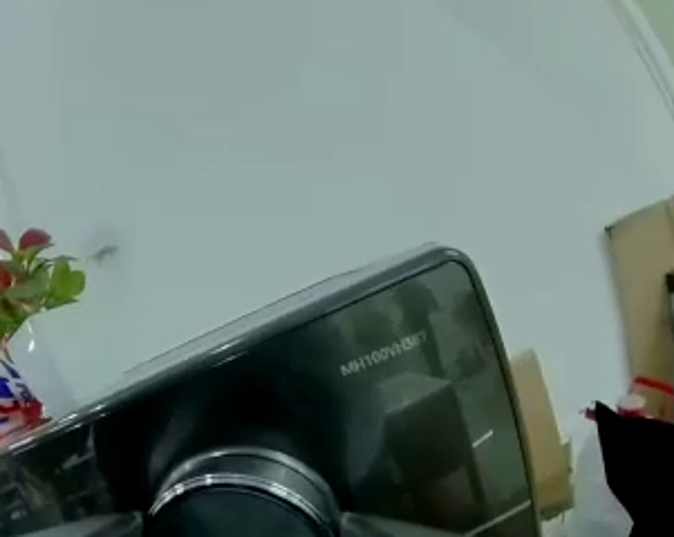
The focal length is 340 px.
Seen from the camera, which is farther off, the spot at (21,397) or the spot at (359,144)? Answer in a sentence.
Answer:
The more distant is the spot at (359,144).
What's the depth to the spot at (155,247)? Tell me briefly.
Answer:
Close to 33.7 inches.
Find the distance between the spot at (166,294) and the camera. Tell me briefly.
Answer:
33.5 inches or so.
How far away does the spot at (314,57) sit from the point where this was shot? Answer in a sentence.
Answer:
Its depth is about 35.8 inches.
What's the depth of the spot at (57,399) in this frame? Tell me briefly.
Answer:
Looks like 6.6 inches.
